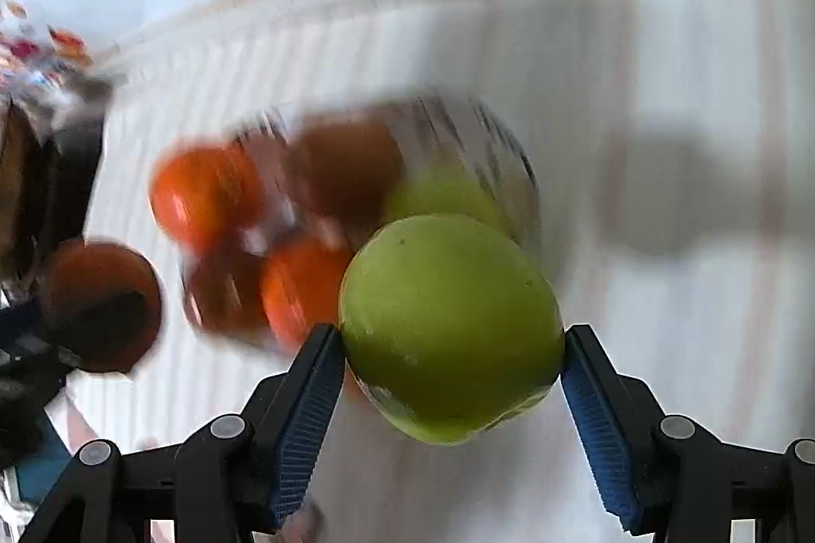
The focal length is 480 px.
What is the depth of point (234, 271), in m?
0.237
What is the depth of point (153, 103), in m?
0.451
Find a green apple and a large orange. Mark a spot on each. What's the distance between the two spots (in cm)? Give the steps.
Green apple: at (451, 319), depth: about 9.6 cm
Large orange: at (207, 193), depth: about 24.9 cm
Difference across the image: about 14.3 cm
Depth difference = 24.9 - 9.6 = 15.3 cm
Distance = sqrt(difference across the image^2 + depth difference^2) = sqrt(14.3^2 + 15.3^2) = 20.9 cm
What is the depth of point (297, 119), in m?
0.327
